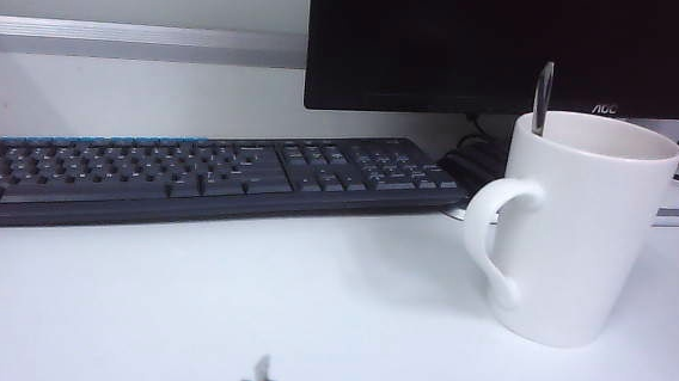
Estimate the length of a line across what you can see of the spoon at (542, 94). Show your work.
Real size ≈ 3.9 cm
Opposite edges: (536, 134), (548, 62)
Size in the image = √((548 − 536)² + (134 − 62)²) = 73 px
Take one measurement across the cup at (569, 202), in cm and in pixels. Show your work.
Real size ≈ 14.3 cm
Opposite edges: (503, 324), (616, 119)
Size in the image = √((616 − 503)² + (324 − 119)²) = 234 px
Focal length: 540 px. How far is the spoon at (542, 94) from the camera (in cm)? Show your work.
Depth = focal length × real size / size in the image = 540 × 3.9 / 73 = 28.8 cm
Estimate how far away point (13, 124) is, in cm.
59.3
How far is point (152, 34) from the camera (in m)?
0.571
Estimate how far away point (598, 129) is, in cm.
33.7
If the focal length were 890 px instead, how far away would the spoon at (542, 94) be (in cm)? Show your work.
Depth = focal length × real size / size in the image = 890 × 3.9 / 73 = 47.5 cm
